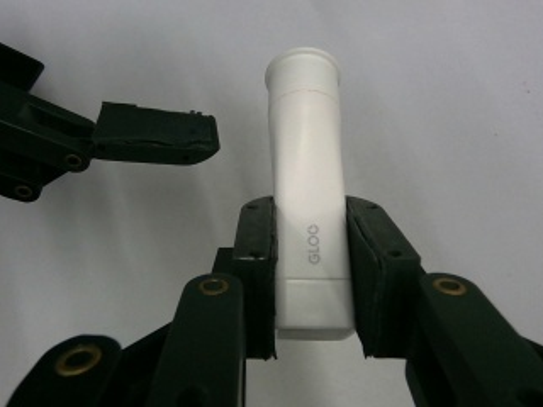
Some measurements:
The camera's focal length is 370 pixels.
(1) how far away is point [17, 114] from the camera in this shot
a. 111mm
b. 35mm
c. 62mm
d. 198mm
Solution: a
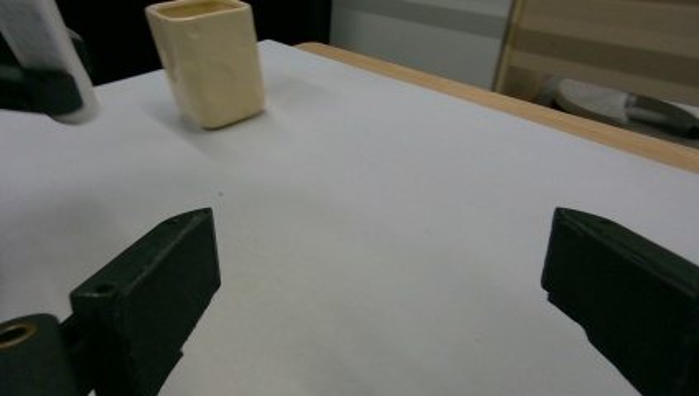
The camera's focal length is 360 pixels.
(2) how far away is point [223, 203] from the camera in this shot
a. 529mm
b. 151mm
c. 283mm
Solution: c
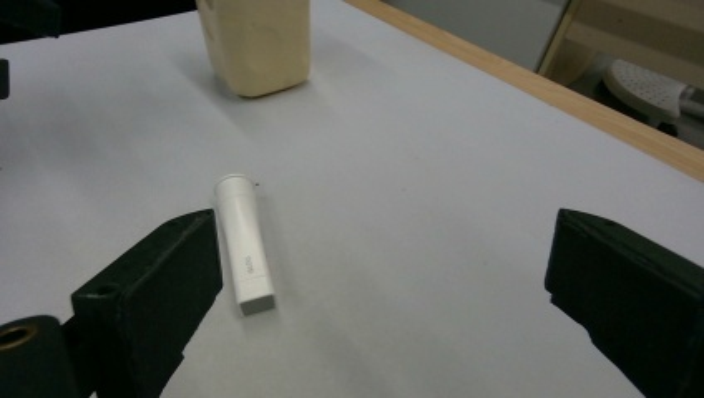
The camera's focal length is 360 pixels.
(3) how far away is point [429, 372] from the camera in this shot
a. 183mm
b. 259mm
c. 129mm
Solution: a
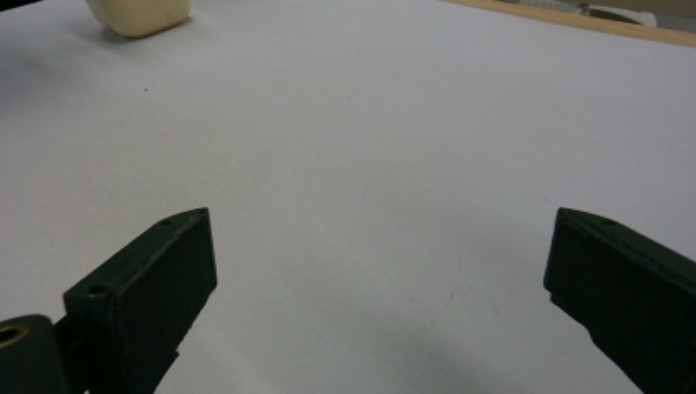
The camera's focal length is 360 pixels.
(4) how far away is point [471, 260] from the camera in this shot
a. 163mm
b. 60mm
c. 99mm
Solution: a
